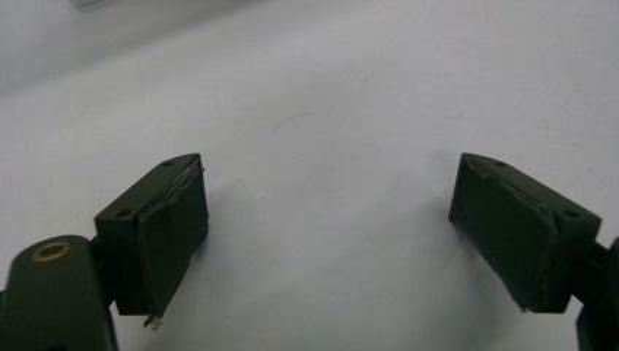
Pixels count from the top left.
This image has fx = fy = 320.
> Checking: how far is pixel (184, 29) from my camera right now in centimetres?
14.2
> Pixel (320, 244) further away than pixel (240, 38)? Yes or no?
no
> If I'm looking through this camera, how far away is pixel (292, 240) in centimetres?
10.0
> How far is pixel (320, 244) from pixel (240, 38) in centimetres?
9.7
